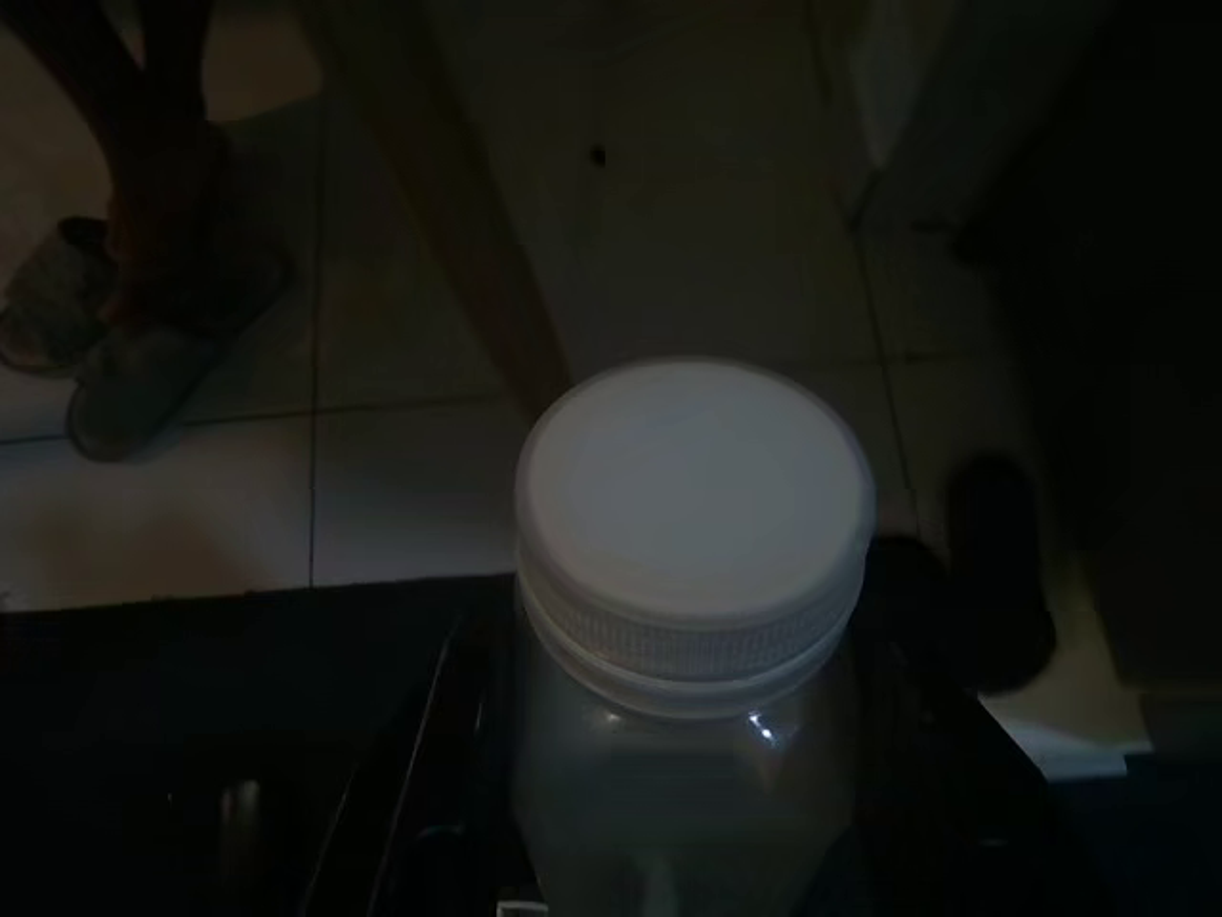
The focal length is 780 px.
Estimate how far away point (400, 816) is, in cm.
6.6
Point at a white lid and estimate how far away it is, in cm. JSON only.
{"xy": [697, 495], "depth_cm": 7.2}
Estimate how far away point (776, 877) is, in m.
0.085
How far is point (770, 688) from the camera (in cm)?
7.2
